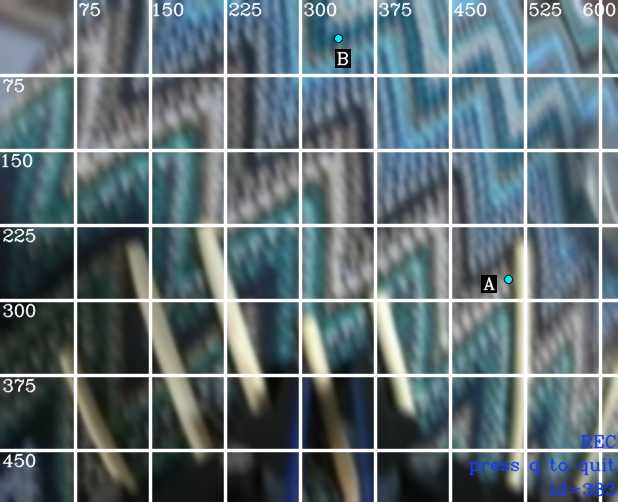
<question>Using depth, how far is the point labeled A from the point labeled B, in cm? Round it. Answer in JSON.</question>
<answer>{"value_cm": 11}</answer>
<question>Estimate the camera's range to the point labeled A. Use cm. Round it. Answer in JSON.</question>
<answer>{"value_cm": 15}</answer>
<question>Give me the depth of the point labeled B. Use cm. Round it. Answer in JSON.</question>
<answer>{"value_cm": 14}</answer>
